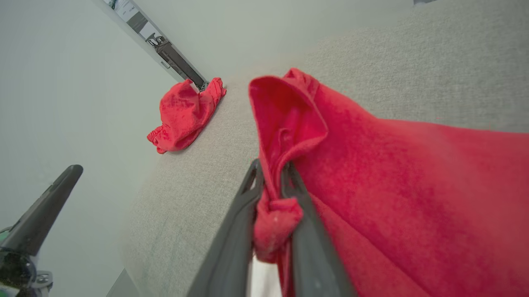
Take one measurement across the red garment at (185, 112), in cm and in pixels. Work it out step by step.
Actual size ≈ 9.6 cm
Opposite edges: (162, 98), (205, 125)
Apparent size = √((205 - 162)² + (125 - 98)²) = 51 px
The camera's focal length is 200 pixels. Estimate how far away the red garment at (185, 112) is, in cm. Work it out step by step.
Distance = focal length × actual size / apparent size = 200 × 9.6 / 51 = 37.6 cm
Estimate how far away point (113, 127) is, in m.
0.714
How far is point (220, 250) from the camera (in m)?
0.060
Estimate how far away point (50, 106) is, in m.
0.595
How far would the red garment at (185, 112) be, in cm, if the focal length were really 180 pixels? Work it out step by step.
Distance = focal length × actual size / apparent size = 180 × 9.6 / 51 = 33.9 cm
